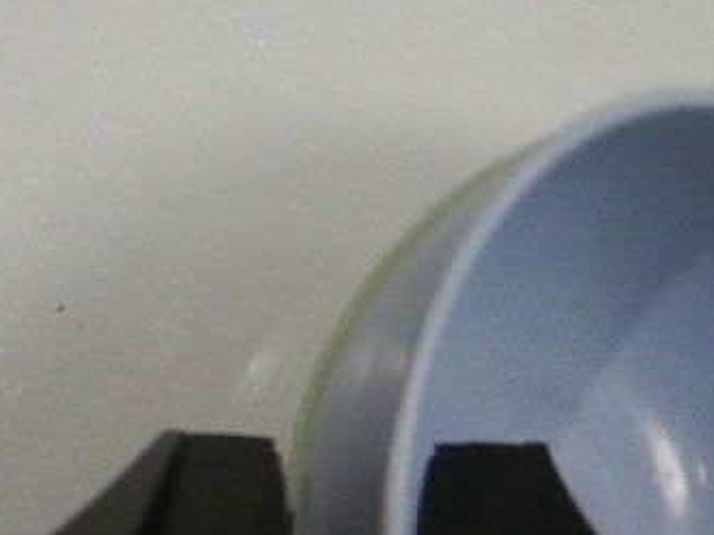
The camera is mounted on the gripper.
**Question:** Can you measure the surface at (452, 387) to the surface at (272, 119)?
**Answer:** 6.9 centimetres

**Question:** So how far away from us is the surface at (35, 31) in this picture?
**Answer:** 21.0 centimetres

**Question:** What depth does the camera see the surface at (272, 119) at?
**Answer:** 21.7 centimetres

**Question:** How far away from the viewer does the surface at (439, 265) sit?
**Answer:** 18.3 centimetres

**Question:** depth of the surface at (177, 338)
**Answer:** 20.6 centimetres

